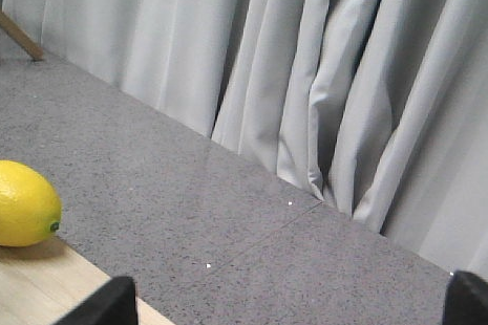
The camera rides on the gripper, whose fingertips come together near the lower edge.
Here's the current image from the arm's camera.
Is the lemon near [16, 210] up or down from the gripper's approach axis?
Down
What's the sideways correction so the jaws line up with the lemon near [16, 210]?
Left 21.0 centimeters
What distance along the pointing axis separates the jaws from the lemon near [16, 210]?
26.0 centimeters
